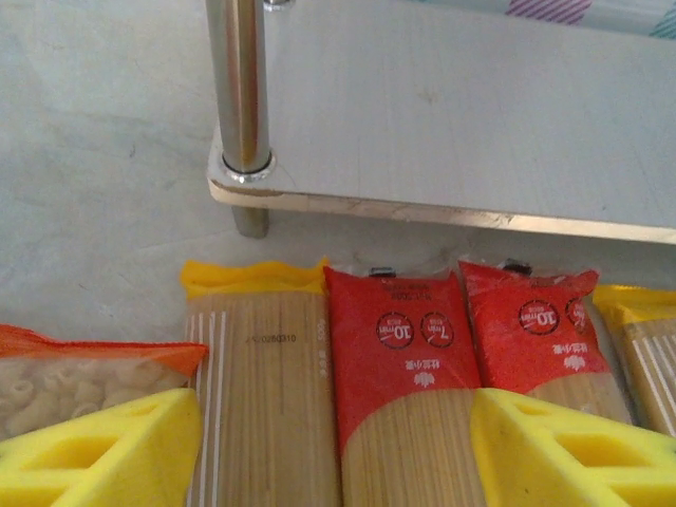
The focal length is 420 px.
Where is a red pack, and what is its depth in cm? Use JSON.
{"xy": [399, 330], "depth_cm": 22.6}
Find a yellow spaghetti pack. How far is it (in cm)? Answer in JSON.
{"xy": [264, 385], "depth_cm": 20.7}
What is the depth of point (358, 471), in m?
0.20
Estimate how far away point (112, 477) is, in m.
0.06
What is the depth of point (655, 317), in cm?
25.7
